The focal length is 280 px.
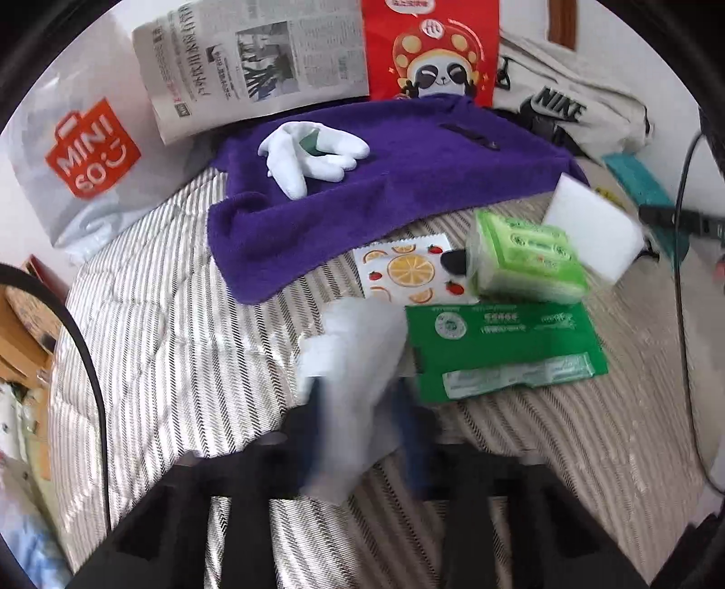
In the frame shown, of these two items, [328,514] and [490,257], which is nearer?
[328,514]

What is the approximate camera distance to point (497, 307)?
143 millimetres

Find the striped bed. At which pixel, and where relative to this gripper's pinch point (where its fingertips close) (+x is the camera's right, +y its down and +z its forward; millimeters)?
(159, 326), offset (-137, -26, 26)

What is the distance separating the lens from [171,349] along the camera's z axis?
0.481ft

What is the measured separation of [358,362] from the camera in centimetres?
11.5

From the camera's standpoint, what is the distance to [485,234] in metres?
0.141

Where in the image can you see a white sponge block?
[594, 227]

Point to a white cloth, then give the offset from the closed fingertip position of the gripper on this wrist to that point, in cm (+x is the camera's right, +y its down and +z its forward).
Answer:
(358, 358), offset (0.1, -1.6, -1.5)

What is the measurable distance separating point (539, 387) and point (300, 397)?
123 mm

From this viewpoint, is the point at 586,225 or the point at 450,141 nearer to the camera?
the point at 586,225

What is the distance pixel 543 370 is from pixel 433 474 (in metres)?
0.096

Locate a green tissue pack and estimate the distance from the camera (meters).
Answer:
(526, 258), 0.129 meters

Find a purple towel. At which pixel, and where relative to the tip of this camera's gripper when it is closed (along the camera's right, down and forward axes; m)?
(385, 200), offset (0.017, -0.105, 0.031)

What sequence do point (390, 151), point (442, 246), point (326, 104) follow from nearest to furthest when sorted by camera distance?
point (442, 246)
point (390, 151)
point (326, 104)

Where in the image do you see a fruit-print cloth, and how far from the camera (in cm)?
[408, 272], 16.4 cm

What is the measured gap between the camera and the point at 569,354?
12.3 cm

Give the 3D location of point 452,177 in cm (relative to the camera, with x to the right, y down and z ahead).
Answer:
(6.7, -9.7, 17.2)

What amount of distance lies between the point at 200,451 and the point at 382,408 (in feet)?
0.311

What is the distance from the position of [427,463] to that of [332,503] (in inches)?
2.22

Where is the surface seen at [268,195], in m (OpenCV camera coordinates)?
(-0.076, -0.101, 0.211)

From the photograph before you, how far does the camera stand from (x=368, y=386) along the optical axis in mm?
112

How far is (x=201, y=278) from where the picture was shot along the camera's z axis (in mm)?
177

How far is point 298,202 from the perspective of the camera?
15.2 centimetres
